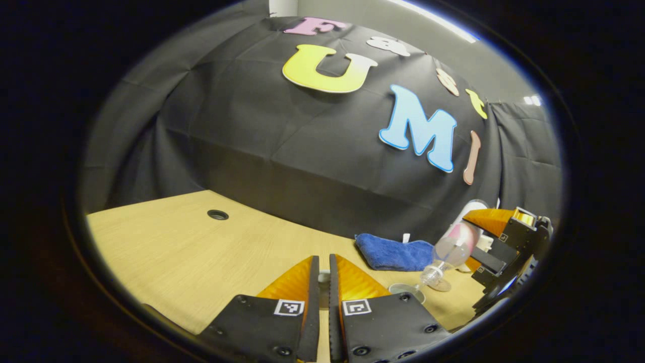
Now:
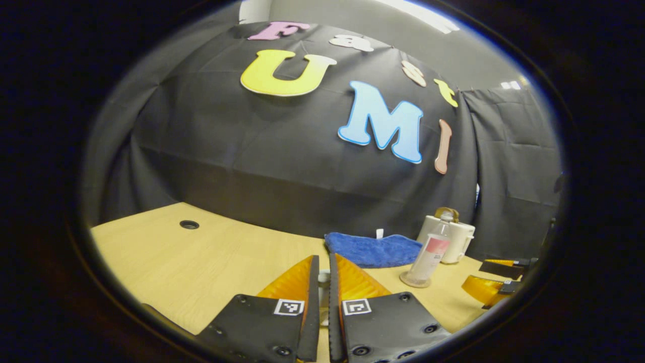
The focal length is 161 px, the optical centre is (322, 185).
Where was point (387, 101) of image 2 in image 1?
[425, 107]
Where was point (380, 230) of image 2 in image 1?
[406, 234]
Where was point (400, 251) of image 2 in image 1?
[425, 256]
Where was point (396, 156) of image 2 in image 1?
[431, 163]
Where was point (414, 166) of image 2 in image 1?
[446, 174]
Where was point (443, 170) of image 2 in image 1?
[470, 181]
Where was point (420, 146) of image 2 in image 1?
[452, 156]
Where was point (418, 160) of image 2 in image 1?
[450, 169]
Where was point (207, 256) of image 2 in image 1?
[239, 250]
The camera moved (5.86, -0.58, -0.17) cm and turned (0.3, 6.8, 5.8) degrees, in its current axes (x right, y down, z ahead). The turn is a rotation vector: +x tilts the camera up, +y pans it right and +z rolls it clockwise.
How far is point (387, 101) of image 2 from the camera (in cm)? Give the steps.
Same point in image 1: (425, 107)
Lens distortion: too large to triangulate
Estimated depth ≈ 57.6 cm
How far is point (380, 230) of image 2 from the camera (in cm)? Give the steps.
Same point in image 1: (406, 234)
Lens distortion: too large to triangulate
Estimated depth ≈ 58.5 cm
